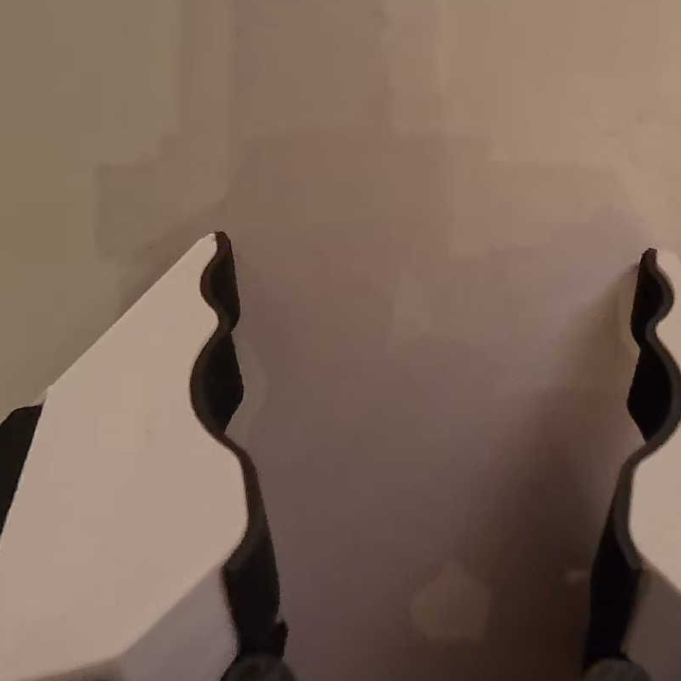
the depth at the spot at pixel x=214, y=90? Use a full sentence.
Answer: Along the camera's viewing axis, the spot at pixel x=214, y=90 is 0.164 meters out.
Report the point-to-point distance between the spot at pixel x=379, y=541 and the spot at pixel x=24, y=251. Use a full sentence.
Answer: A straight line from the spot at pixel x=379, y=541 to the spot at pixel x=24, y=251 would be 0.099 meters long.
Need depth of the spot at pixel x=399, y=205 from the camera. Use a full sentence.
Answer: The spot at pixel x=399, y=205 lies at roughly 0.154 meters from the camera.
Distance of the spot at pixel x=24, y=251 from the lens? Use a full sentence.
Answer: The distance from the camera to the spot at pixel x=24, y=251 comes out to 0.161 meters.
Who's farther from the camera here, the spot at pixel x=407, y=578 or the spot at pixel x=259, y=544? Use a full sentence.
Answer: As for the spot at pixel x=407, y=578 and the spot at pixel x=259, y=544, the farther away is the spot at pixel x=407, y=578.
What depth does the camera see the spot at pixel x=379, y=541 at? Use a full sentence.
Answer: The camera is separated from the spot at pixel x=379, y=541 by 0.140 meters.
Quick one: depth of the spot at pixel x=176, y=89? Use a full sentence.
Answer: The z-distance from the camera to the spot at pixel x=176, y=89 is 0.165 meters.
